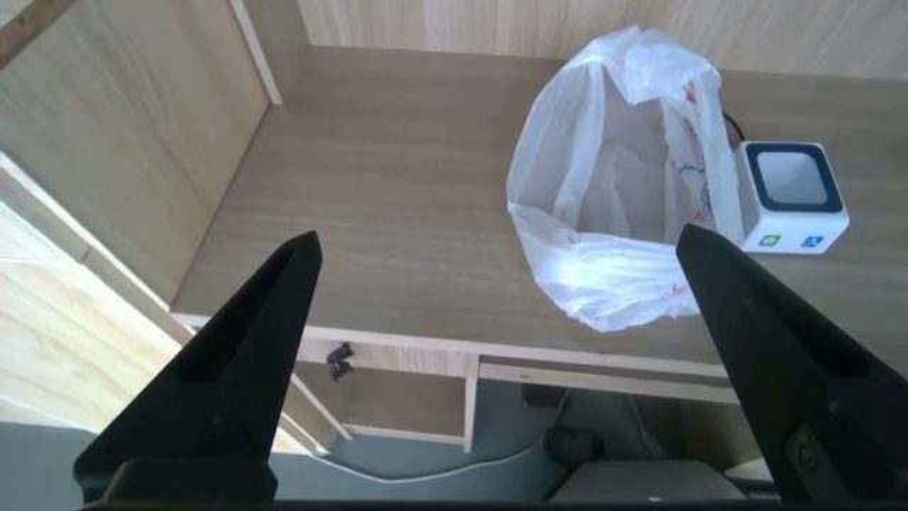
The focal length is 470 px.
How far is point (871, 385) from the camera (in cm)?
7.4
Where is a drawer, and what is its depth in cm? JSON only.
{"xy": [420, 361], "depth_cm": 54.4}
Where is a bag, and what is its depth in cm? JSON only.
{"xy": [622, 175], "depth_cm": 55.6}
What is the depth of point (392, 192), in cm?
55.4
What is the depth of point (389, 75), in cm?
67.8
